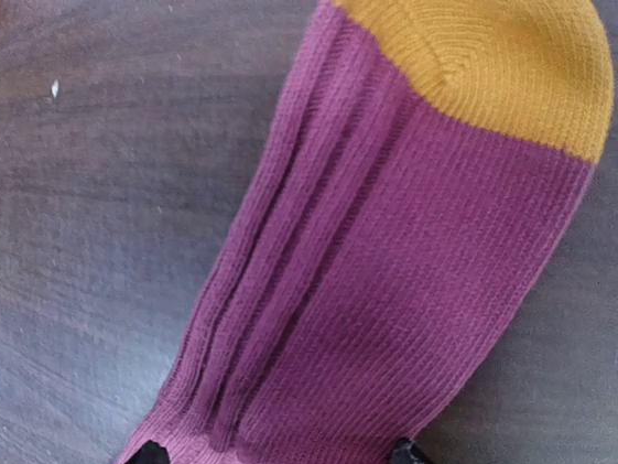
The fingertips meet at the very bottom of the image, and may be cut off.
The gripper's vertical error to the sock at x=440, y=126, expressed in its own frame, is 3 in up.
